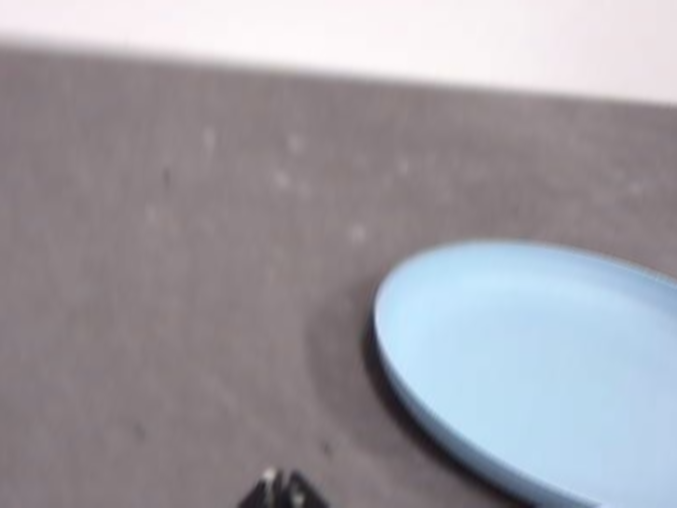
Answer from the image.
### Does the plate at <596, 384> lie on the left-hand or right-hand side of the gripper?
right

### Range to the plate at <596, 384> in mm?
367

